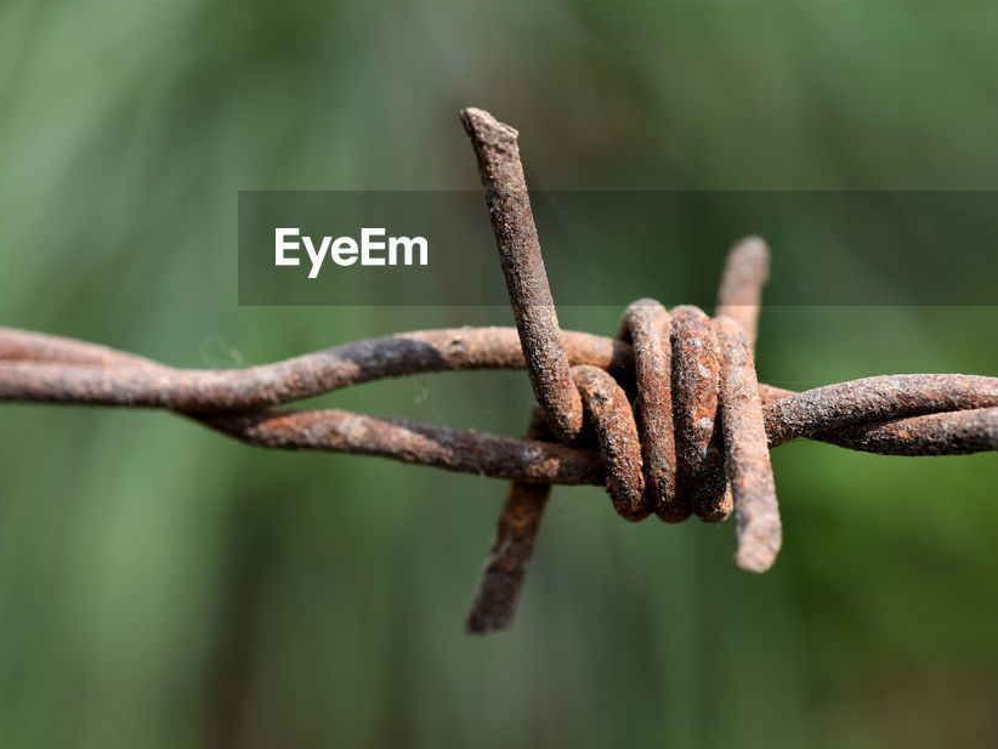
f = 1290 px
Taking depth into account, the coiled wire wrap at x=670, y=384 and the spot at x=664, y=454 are 4 millimetres apart.
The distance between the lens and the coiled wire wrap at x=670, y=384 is 73 millimetres.
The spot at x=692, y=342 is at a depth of 72 millimetres.
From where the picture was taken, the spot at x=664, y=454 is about 72 millimetres away.
